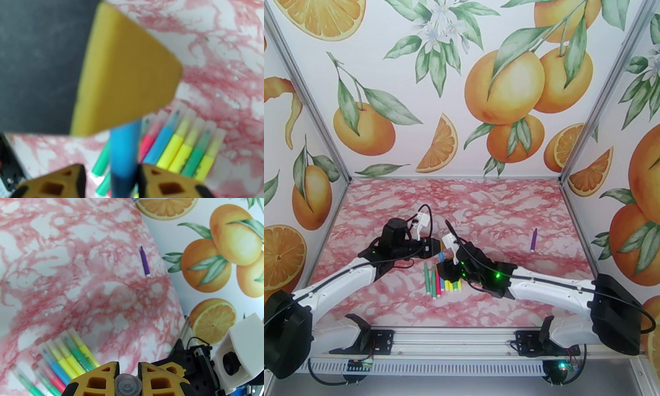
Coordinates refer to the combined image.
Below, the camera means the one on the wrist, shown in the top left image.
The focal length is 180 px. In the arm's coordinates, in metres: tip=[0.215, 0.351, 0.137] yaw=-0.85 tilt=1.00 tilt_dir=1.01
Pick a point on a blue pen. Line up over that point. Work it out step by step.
Blue pen: pixel (124, 163)
Going straight down, the gripper lands at: (116, 174)
Gap right in the image ≈ 0.010 m
Gap up in the image ≈ 0.006 m
Image right, in the arm's axes = (cos(yaw), sin(yaw)) = (cos(-0.85), sin(-0.85)) = (0.660, -0.751)
Image up, in the arm's axes = (-sin(yaw), cos(yaw)) = (0.751, 0.660)
Move = gap right · image right + gap up · image up = 0.010 · (0.660, -0.751) + 0.006 · (0.751, 0.660) = (0.011, -0.004) m
Goal = tip + move = (0.215, 0.351) + (0.011, -0.004) = (0.226, 0.347) m
Length of the move = √(0.011² + (-0.004)²) = 0.012 m
Already lined up (within 0.02 m)? 0.012 < 0.02, so yes
